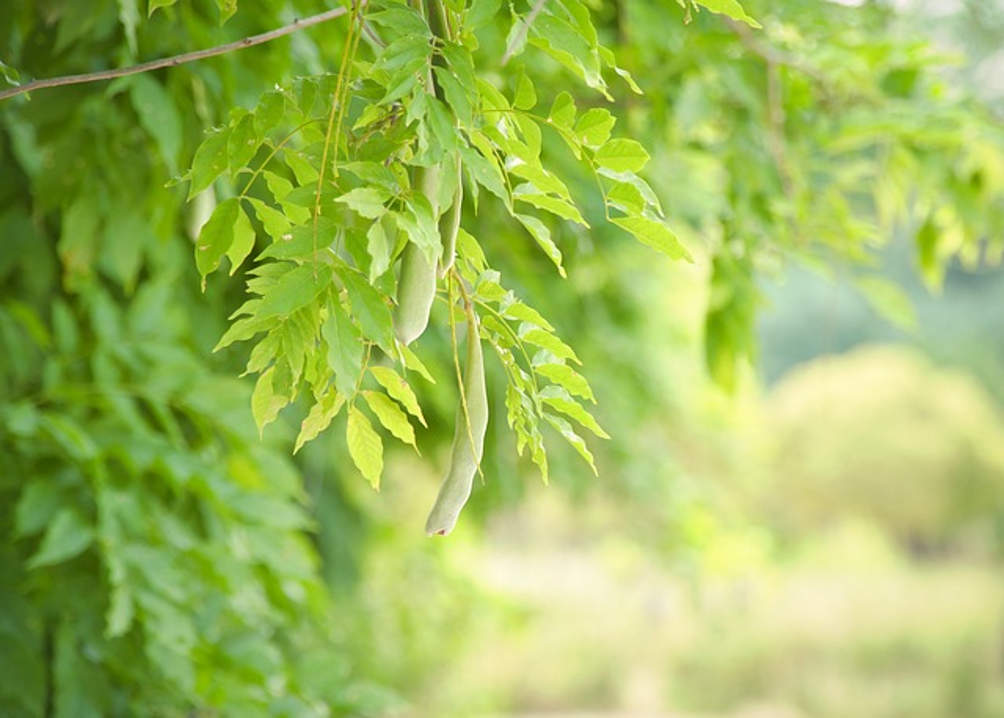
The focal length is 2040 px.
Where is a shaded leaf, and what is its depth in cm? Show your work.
Position in the image: (364, 446)
Endpoints: (352, 406), (377, 488)
Size in the image = √((377 − 352)² + (488 − 406)²) = 86 px
Real size ≈ 5.3 cm
Depth = focal length × real size ÷ size in the image = 2040 × 5.3 ÷ 86 = 125.7 cm
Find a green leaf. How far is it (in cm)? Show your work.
Position in the image: (342, 348)
Endpoints: (336, 300), (350, 395)
Size in the image = √((350 − 336)² + (395 − 300)²) = 96 px
Real size ≈ 5.6 cm
Depth = focal length × real size ÷ size in the image = 2040 × 5.6 ÷ 96 = 119.0 cm
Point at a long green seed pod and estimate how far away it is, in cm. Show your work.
Position in the image: (463, 441)
Endpoints: (444, 535), (472, 315)
Size in the image = √((472 − 444)² + (535 − 315)²) = 222 px
Real size ≈ 12.8 cm
Depth = focal length × real size ÷ size in the image = 2040 × 12.8 ÷ 222 = 117.6 cm
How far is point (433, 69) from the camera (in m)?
1.203
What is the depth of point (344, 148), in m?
1.236
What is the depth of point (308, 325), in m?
1.203
